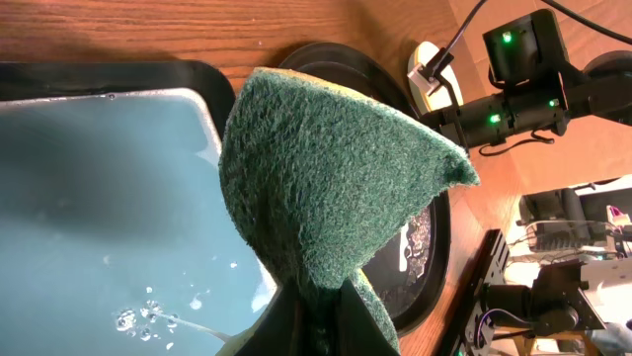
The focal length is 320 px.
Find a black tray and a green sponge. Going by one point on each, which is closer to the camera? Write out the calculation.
Black tray: at (330, 60), depth ≈ 41.6 cm
Green sponge: at (337, 167), depth ≈ 8.4 cm
Depths: 8.4 < 41.6
Answer: green sponge
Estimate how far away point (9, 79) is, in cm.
18.4
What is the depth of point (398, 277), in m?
0.414
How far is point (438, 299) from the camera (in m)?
0.445
